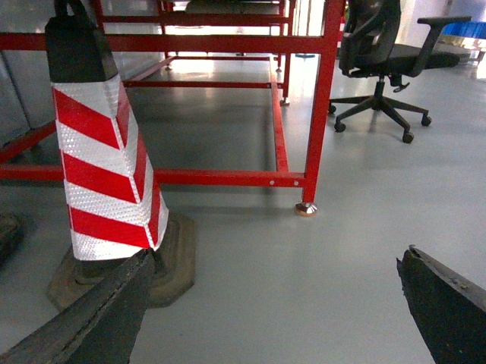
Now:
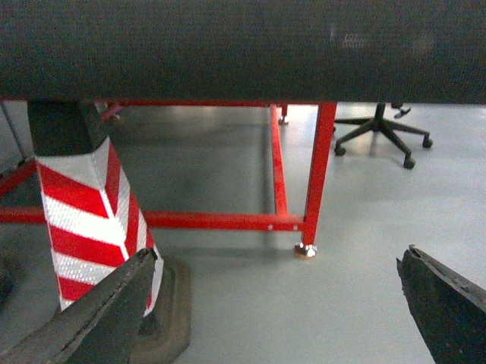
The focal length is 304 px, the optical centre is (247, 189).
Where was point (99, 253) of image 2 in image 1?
[109, 185]
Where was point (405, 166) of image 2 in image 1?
[403, 140]
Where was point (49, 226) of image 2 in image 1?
[63, 155]
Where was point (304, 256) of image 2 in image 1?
[304, 213]
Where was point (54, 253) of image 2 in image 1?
[67, 183]
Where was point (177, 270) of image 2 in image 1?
[181, 223]
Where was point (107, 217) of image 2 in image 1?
[118, 147]
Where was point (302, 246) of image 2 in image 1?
[303, 204]
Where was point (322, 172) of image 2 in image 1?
[322, 124]
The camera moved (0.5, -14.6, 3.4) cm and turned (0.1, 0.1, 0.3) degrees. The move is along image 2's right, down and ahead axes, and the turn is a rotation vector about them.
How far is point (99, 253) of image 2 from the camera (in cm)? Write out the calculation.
Match in image 1: (109, 185)
Lens distortion: small
With the camera's turn undone = (109, 185) rotated by (-0.1, -0.1, -0.3) degrees = (108, 186)
Parallax in y = 186 − 253 = -67 px
Pixels from centre = 186 − 189 = -3 px
Depth = (focal length × move down − pixels from centre × move ahead) / parallax = (304 × (-14.6) − (-3) × 3.4) / (-67) = (-4438.4 − (-10.2)) / (-67) = -4428.2 / (-67) = 66.1 cm
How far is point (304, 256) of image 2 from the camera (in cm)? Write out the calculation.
Match in image 1: (304, 213)
Lens distortion: small
With the camera's turn undone = (304, 213) rotated by (-0.1, -0.1, -0.3) degrees = (304, 213)
Parallax in y = 213 − 256 = -43 px
Pixels from centre = 213 − 189 = 24 px
Depth = (focal length × move down − pixels from centre × move ahead) / parallax = (304 × (-14.6) − 24 × 3.4) / (-43) = (-4438.4 − 81.6) / (-43) = -4520 / (-43) = 105.1 cm
